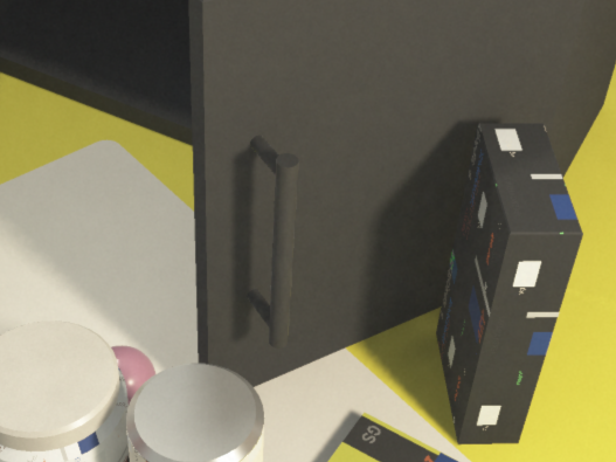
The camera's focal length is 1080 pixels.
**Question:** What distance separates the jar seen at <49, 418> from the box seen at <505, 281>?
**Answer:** 23.9 cm.

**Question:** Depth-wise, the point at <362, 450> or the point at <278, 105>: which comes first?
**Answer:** The point at <278, 105>.

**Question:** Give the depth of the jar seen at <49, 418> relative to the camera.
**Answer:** 51.7 cm.

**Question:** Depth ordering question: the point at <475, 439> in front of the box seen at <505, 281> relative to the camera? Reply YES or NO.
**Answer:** NO.

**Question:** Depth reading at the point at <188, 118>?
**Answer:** 85.4 cm.

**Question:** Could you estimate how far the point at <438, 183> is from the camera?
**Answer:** 64.8 cm.

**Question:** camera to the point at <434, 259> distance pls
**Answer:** 69.7 cm.

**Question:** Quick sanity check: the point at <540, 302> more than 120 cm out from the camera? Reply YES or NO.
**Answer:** NO.

